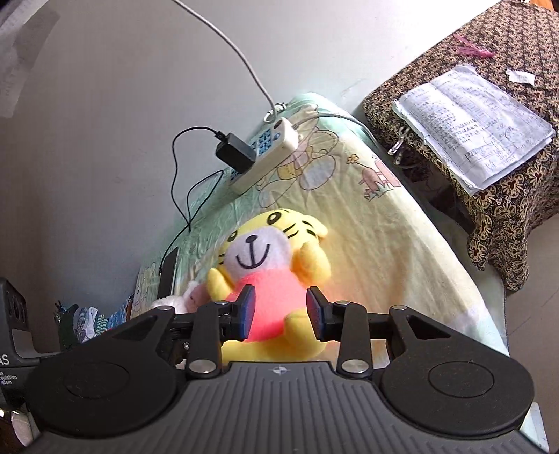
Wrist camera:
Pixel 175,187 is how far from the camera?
Estimated at 68.2 cm.
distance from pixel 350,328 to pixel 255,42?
Best guess: 60.3 cm.
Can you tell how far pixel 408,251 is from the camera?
I'd say 21.9 cm.
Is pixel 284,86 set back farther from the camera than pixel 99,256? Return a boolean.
false
